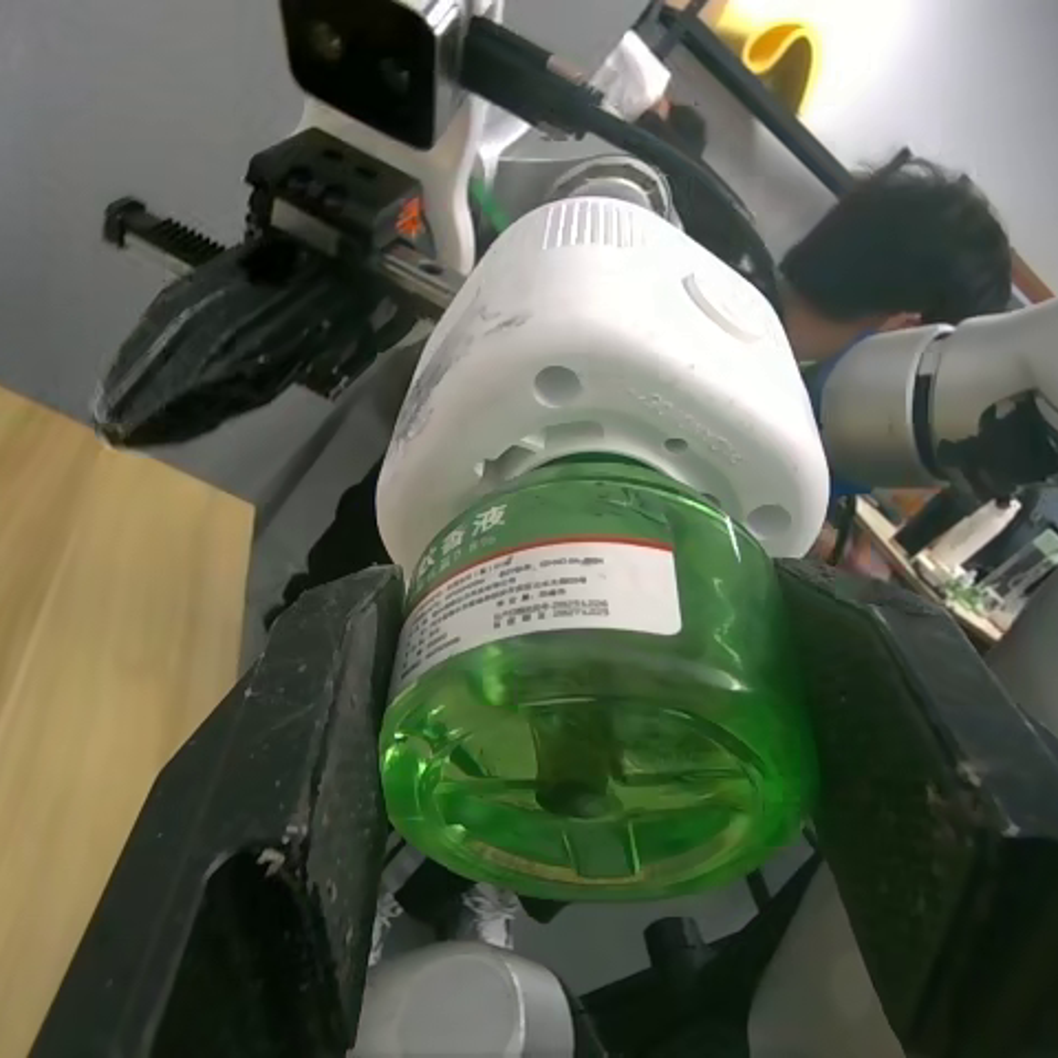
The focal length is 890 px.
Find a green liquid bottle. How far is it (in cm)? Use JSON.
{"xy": [594, 737], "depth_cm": 7.8}
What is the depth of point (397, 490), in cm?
11.3
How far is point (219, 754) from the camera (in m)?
0.065
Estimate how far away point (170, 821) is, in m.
0.061
